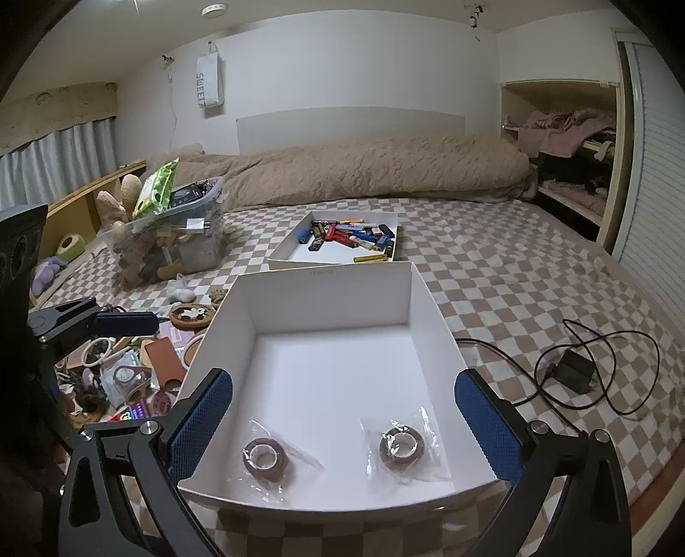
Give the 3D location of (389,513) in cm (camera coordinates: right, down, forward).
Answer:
(3.0, 14.7, 13.2)

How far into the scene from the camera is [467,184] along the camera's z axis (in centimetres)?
87.3

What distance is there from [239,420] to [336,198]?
86.9 centimetres

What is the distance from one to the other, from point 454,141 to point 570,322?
0.974m

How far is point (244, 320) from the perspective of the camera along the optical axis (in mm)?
374

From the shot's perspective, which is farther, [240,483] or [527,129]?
[527,129]

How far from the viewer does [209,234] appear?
0.600 m

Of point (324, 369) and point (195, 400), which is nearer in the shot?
point (195, 400)

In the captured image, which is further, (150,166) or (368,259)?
(150,166)

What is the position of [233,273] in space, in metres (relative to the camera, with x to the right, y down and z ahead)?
(-0.268, -0.053, 0.600)

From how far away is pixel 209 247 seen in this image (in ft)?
2.016

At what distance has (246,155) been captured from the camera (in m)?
1.051

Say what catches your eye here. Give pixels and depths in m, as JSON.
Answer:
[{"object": "clutter", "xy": [129, 377], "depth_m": 0.298}, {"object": "box", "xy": [326, 295], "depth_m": 0.390}]

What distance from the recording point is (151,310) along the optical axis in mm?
495

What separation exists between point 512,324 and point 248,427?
0.444 meters

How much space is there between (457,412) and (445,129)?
1330mm

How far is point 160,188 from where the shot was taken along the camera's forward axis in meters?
0.492

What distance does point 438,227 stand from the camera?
0.746m
